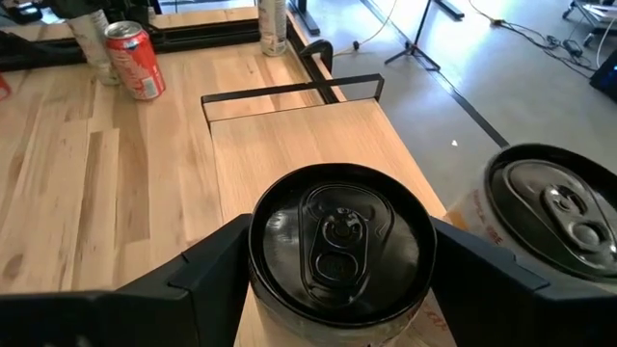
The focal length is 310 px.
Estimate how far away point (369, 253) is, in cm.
9.0
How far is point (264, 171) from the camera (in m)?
0.302
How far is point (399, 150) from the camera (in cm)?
32.9
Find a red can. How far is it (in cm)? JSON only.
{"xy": [129, 46], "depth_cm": 49.1}
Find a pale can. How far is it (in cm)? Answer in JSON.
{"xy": [273, 18], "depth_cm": 63.2}
